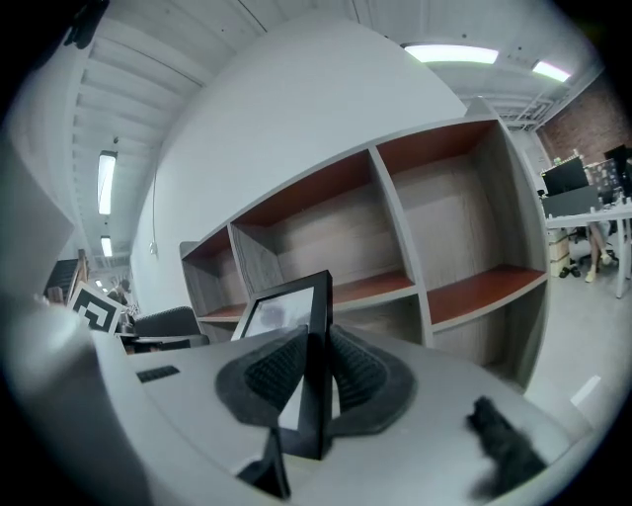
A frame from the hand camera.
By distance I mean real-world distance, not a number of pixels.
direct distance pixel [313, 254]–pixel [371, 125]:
36.3 cm.
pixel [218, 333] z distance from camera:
44.0 cm.
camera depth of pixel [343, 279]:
34.6 cm.
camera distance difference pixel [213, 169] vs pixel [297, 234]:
12.7 cm.
